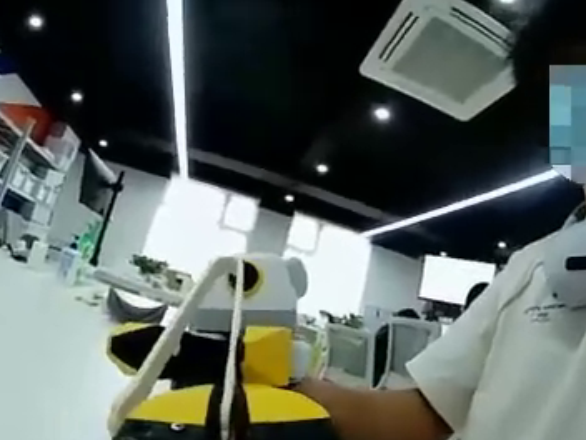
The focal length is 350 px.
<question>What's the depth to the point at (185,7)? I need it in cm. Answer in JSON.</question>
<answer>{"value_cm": 220.0}</answer>
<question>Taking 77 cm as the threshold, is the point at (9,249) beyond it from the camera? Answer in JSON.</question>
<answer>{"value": true}</answer>
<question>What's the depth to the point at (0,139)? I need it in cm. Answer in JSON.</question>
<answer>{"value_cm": 272.3}</answer>
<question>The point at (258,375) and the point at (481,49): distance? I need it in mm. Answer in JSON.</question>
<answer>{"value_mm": 2280}</answer>
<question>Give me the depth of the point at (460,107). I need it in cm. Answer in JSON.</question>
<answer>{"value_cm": 234.8}</answer>
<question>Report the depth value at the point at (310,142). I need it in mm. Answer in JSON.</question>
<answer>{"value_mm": 3972}</answer>
